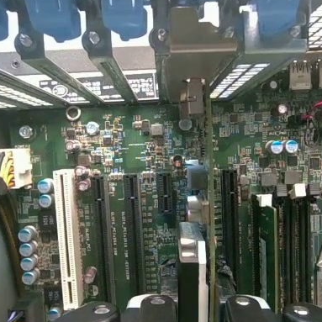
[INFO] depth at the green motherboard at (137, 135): 0.211 m.
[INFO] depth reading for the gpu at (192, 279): 0.122 m.
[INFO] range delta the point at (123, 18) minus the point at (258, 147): -0.118 m.
